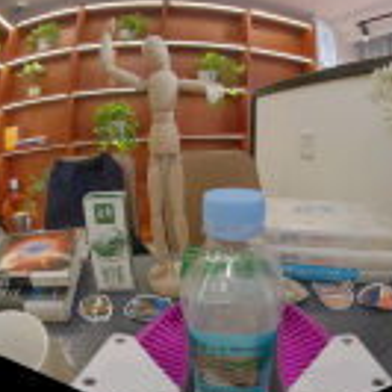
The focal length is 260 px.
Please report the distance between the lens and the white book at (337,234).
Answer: 29.7 cm
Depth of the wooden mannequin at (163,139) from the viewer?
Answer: 29.9 cm
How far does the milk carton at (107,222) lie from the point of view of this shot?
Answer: 30.8 cm
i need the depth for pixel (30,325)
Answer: 14.1 cm
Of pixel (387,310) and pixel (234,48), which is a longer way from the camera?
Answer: pixel (234,48)
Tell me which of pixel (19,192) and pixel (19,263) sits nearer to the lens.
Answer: pixel (19,263)
